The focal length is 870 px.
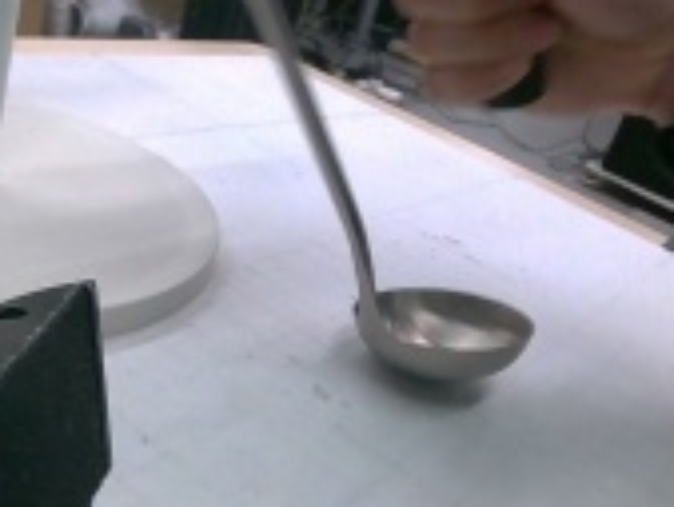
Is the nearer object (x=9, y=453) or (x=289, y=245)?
(x=9, y=453)

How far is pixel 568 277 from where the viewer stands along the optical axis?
503 millimetres

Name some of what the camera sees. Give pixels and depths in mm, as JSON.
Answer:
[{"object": "bowl", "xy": [448, 333], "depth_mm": 357}]

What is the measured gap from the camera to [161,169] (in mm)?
423

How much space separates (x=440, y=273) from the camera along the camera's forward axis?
1.467ft

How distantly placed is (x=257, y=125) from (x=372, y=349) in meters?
0.276

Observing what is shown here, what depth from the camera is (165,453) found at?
0.843 feet

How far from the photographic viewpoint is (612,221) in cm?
63.9

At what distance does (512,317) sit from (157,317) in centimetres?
14.6

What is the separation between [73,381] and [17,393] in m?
0.014

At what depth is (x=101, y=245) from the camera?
338 mm

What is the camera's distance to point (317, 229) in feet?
1.473

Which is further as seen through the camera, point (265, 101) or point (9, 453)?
point (265, 101)

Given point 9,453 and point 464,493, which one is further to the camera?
point 464,493

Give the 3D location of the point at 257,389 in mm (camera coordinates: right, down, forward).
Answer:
(-28, 48, 302)

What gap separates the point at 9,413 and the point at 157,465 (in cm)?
18.0

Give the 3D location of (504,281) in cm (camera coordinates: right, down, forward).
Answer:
(8.9, 1.5, 46.2)

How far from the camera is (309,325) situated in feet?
1.165
